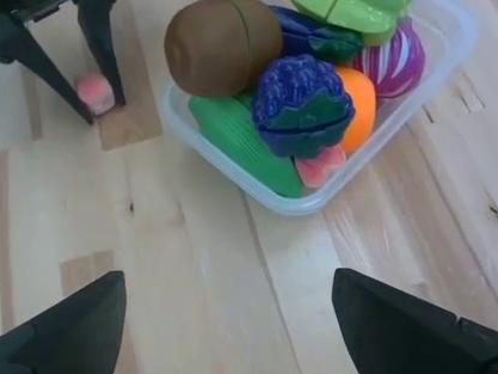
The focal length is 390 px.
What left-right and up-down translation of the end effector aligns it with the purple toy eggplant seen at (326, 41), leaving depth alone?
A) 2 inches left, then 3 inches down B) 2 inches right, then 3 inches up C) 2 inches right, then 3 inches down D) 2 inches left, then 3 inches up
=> B
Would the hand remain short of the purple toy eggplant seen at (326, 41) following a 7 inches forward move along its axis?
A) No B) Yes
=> A
